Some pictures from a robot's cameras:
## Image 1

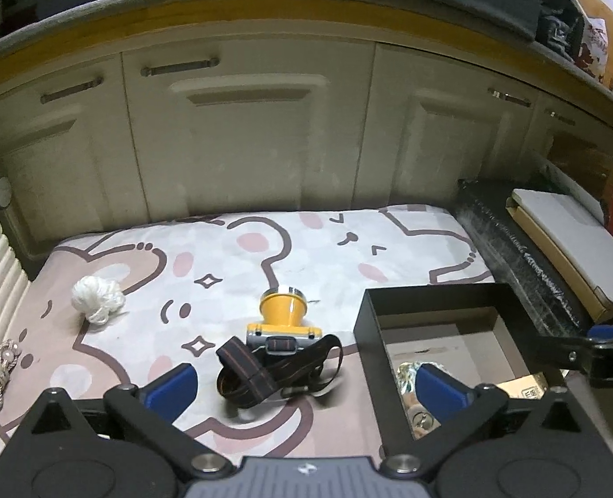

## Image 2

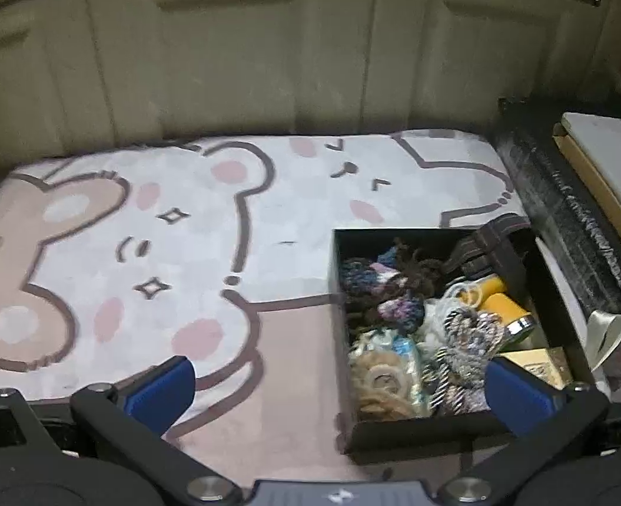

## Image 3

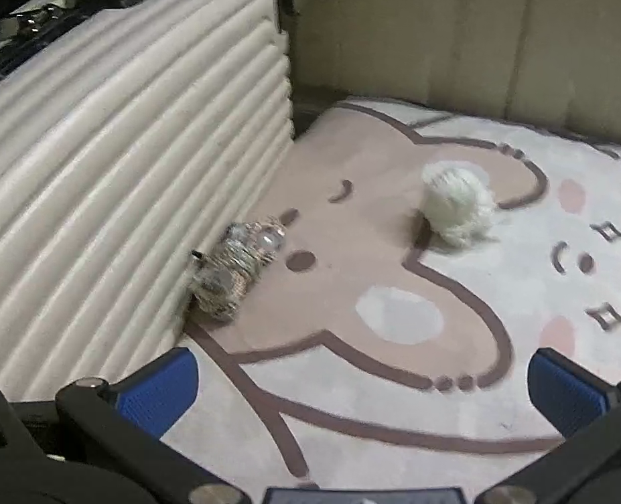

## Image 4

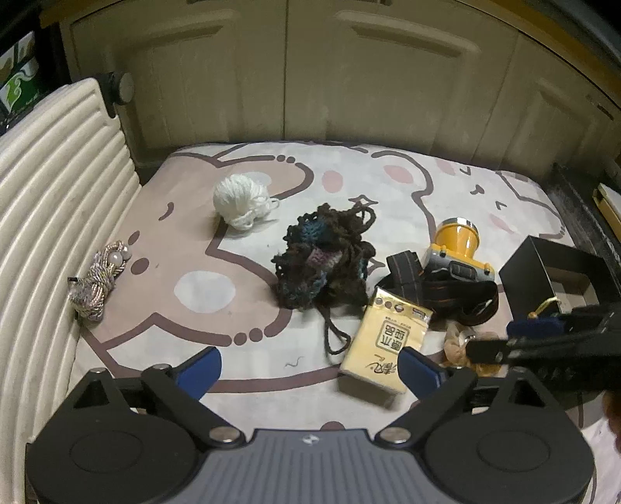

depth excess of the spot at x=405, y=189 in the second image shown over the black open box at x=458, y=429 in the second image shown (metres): 0.224
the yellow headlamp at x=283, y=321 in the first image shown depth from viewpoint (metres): 0.320
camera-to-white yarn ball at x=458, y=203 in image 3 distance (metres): 0.369
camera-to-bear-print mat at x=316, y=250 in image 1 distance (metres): 0.469
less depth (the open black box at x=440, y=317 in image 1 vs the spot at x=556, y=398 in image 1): spot at x=556, y=398 in image 1
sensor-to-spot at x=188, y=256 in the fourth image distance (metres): 0.284
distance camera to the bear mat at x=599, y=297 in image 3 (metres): 0.347
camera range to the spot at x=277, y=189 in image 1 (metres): 0.529
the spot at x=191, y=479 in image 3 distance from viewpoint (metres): 0.068
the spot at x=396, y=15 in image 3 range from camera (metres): 0.480
